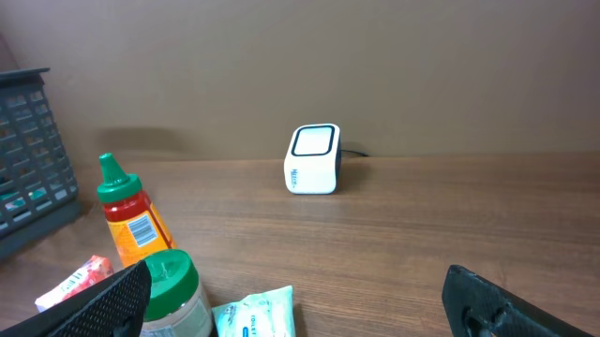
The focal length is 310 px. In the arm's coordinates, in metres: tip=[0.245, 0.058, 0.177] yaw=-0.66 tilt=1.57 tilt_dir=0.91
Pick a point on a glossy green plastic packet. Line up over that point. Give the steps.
Glossy green plastic packet: at (259, 316)
Where the gripper would land: below the picture
Offset right in the picture: about -0.060 m
Offset up in the picture: about 0.118 m
Picture right, in the arm's axes = (cos(yaw), sin(yaw)) = (cos(-0.66), sin(-0.66)) = (0.790, -0.613)
Picture up, in the arm's axes = (-sin(yaw), cos(yaw)) = (0.613, 0.790)
Move = offset right * picture right + offset up * picture up = -0.060 * (0.790, -0.613) + 0.118 * (0.613, 0.790) = (0.025, 0.130) m
New position = tip + move = (0.245, 0.058) + (0.025, 0.130) = (0.270, 0.188) m
Distance to move = sqrt(0.025^2 + 0.130^2) = 0.132 m
Lined up already (within 0.02 m)? 0.132 >= 0.02, so no
